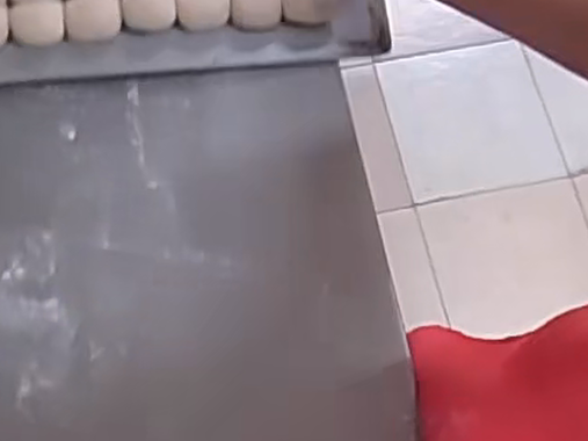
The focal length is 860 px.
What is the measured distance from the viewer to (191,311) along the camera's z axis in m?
0.650

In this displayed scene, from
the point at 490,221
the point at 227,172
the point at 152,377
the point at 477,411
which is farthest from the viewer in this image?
the point at 490,221

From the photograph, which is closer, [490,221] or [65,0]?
[65,0]

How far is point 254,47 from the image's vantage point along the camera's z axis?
0.723 m

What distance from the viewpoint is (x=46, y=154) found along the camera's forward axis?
27.38 inches

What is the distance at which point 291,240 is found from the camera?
0.677 m

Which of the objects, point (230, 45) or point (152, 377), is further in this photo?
point (230, 45)

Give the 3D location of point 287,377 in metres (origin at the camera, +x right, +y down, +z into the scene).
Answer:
(-0.006, 0.111, 0.630)

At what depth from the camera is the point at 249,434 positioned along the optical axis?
0.623 meters

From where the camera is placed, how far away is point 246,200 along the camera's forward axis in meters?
0.691

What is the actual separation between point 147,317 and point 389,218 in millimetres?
940

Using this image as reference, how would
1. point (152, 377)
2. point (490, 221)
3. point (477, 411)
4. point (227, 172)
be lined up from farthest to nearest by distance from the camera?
point (490, 221)
point (227, 172)
point (152, 377)
point (477, 411)

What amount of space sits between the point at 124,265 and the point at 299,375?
15.7 centimetres

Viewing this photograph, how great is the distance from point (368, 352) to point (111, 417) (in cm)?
18.9

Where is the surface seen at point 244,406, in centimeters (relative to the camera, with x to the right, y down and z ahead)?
(-3.6, 13.1, 62.6)

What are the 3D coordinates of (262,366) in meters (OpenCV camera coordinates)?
(-0.023, 0.104, 0.632)

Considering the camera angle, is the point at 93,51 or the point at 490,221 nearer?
the point at 93,51

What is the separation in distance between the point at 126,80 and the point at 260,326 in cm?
23.5

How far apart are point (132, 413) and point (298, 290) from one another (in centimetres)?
14.9

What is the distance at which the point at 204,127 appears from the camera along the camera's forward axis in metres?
0.710

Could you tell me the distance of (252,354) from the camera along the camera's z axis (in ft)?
2.085

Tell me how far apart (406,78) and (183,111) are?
989 millimetres

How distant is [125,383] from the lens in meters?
0.629
